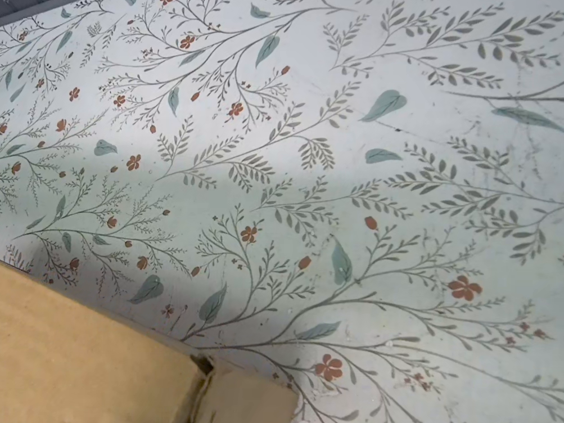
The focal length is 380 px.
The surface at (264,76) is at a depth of 358 millimetres.
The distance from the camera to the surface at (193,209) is 321 millimetres.
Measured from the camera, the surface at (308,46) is 359 millimetres away.
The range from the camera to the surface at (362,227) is 289 millimetres.
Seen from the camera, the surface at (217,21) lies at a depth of 396 millimetres.
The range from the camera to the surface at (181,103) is 369 millimetres.
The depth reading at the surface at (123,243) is 322 millimetres.
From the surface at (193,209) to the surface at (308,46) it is 164 millimetres.
